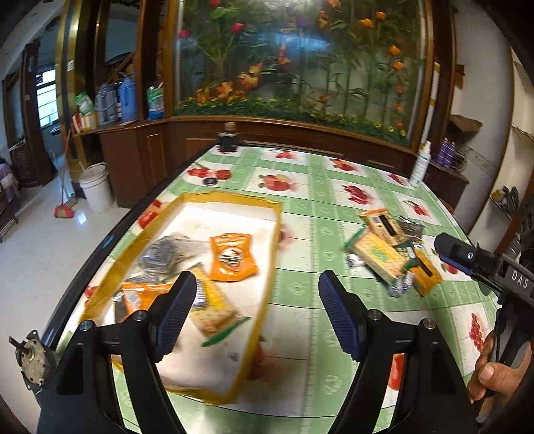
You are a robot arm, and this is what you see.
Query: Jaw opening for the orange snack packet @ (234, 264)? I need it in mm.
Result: Approx. 52 mm.
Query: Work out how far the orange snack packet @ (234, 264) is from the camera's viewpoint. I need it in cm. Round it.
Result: Approx. 27 cm.
